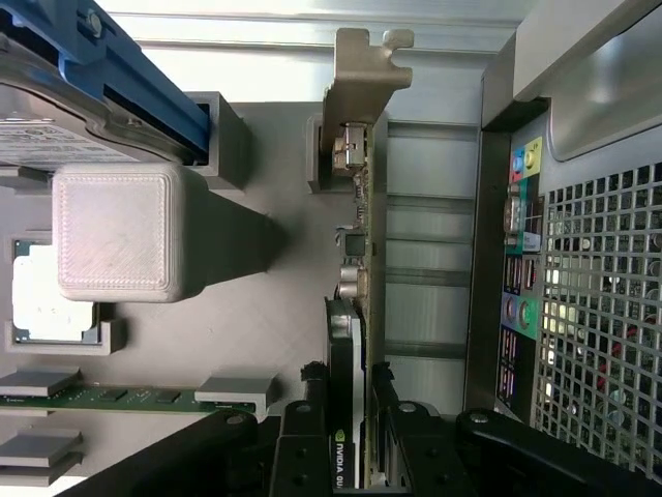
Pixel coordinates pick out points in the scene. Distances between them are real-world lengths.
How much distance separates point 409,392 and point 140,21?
260 mm

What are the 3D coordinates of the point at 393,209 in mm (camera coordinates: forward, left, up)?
(227, -35, 24)

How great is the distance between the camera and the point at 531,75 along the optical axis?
0.15 metres

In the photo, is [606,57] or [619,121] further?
[606,57]

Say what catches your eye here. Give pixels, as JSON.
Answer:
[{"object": "gpu", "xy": [365, 224]}]

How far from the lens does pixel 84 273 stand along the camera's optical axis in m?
0.08

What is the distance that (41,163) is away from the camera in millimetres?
182

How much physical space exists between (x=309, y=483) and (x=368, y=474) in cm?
7.3

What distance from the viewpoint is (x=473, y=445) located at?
3.75 inches

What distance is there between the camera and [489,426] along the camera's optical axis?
0.10 m

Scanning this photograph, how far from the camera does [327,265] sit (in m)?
0.22

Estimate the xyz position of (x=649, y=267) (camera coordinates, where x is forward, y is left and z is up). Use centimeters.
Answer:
(10.7, -8.5, -0.4)

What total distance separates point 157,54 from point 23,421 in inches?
8.78

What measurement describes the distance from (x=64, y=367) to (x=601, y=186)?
0.27 m

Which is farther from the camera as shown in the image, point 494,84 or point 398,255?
point 398,255

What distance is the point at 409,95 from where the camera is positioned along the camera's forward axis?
223 mm

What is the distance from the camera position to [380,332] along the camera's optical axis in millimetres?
222

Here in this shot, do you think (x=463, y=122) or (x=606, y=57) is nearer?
(x=606, y=57)
